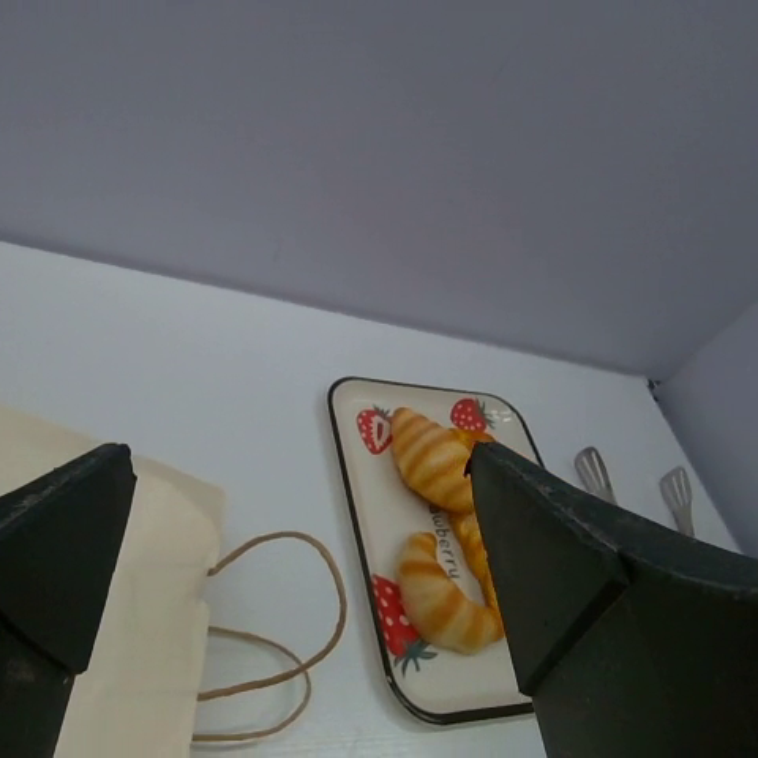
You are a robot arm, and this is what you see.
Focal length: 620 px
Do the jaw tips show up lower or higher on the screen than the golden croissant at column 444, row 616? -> Higher.
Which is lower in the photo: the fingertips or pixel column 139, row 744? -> Pixel column 139, row 744.
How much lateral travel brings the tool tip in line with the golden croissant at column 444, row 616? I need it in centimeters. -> 10.6 centimeters right.
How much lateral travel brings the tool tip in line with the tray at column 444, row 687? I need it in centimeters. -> 10.5 centimeters right.
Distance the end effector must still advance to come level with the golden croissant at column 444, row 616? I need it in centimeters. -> 9.4 centimeters.
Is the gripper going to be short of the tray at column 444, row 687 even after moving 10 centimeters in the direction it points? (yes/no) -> No.
